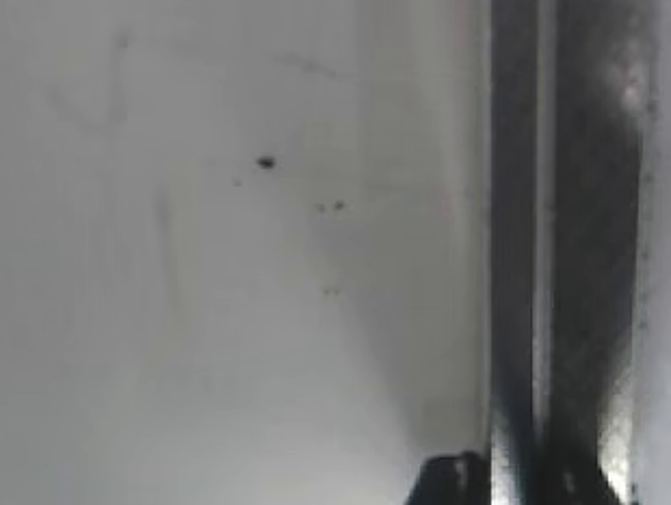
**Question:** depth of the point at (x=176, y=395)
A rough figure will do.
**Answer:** 12 centimetres.

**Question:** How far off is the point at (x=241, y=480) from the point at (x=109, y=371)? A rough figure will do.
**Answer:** 2 centimetres.

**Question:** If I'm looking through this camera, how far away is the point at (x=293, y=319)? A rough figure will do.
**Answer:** 12 centimetres.

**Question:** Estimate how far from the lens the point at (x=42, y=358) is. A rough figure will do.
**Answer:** 12 centimetres.

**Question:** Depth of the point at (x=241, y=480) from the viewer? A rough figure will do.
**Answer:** 12 centimetres.

